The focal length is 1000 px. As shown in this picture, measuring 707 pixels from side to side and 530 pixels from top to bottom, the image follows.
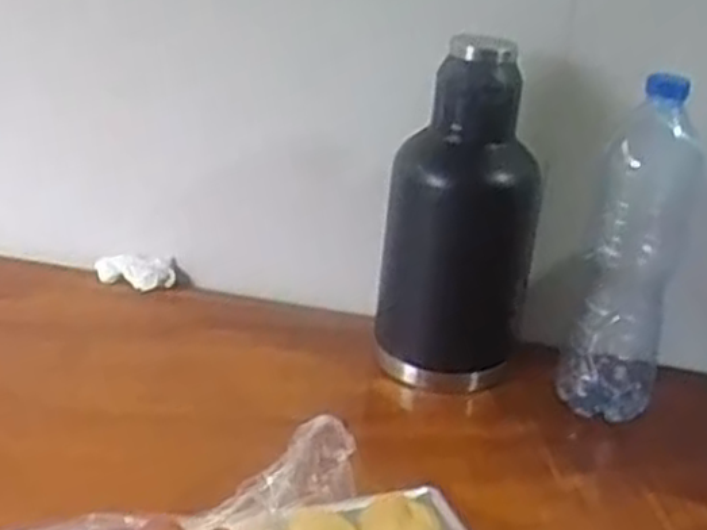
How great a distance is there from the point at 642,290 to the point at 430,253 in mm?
184

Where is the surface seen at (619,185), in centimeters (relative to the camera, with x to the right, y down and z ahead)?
(21.0, -6.2, 78.7)

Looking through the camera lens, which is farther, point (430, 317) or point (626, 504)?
point (430, 317)

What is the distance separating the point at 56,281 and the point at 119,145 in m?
0.15

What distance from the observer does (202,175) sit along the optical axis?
38.04 inches

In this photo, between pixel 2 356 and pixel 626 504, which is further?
pixel 2 356

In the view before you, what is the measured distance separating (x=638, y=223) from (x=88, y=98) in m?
0.52

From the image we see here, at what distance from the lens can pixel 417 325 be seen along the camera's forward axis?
2.804 ft

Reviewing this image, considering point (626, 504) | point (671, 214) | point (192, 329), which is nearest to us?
point (626, 504)

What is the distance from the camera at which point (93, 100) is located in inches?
37.85

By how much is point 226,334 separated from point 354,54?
0.27m

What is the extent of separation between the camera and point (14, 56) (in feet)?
3.15

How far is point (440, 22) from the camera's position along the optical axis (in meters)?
0.86

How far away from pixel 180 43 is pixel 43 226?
0.24m

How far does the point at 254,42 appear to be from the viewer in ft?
2.99

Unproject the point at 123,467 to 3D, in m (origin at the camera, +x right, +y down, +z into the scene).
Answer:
(-0.169, 0.149, 0.745)

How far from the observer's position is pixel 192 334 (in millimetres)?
894

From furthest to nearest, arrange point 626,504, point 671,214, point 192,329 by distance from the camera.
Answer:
1. point 192,329
2. point 671,214
3. point 626,504

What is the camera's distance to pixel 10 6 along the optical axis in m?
0.94

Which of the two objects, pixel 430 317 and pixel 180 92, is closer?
pixel 430 317

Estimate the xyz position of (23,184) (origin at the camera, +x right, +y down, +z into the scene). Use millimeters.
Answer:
(-324, -79, 1000)

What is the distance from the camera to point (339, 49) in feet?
2.92

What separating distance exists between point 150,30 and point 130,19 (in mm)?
21
